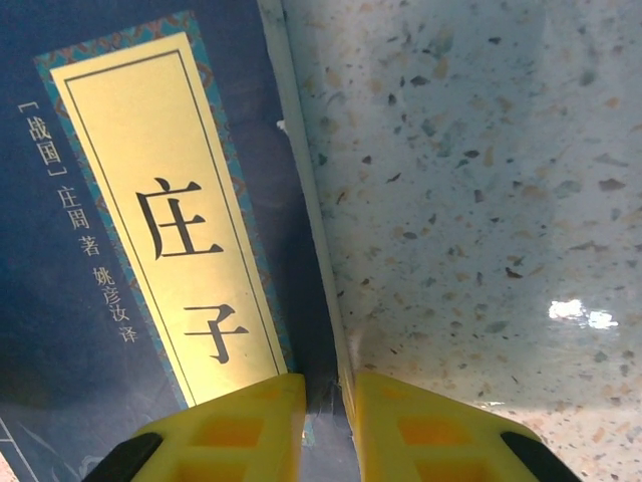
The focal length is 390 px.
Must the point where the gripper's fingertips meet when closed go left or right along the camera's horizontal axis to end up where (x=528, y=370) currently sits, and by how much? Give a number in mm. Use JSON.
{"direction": "right", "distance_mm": 43}

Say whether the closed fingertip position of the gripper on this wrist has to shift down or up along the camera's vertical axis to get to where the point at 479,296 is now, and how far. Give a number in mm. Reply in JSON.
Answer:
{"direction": "up", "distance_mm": 24}

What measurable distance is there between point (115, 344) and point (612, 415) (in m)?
0.115

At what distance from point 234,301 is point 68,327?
4.8cm

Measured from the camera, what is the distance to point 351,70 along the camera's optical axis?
0.071 m

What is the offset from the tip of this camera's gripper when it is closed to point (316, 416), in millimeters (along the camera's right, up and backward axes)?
(-3, -6, 0)

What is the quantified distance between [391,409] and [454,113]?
0.054 m

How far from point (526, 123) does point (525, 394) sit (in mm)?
59

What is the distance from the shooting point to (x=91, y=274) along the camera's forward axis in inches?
3.51

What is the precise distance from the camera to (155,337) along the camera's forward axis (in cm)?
9.3

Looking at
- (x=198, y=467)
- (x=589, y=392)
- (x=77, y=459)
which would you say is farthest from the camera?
(x=77, y=459)

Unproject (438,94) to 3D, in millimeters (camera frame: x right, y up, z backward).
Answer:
(20, 26, -68)

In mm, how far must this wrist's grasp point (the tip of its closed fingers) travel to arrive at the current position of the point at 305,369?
10

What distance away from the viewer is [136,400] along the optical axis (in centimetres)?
10.4

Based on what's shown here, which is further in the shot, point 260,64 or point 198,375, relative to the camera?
point 198,375

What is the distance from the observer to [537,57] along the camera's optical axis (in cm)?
6.3

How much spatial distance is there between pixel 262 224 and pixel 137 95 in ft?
0.104

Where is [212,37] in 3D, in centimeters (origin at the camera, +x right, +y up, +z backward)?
(-1.8, 3.4, -6.3)

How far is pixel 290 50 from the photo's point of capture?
72 millimetres

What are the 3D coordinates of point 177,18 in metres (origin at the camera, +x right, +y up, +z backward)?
(-0.024, 0.037, -0.063)

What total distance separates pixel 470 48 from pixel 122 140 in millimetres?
64

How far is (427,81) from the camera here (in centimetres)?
6.8

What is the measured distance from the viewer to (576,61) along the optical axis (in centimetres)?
6.2

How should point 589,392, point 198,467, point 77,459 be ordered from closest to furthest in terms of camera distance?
point 198,467 < point 589,392 < point 77,459

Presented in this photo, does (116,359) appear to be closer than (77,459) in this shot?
Yes

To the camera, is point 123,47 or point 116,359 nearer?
point 123,47

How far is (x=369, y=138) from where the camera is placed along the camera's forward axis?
2.93 inches
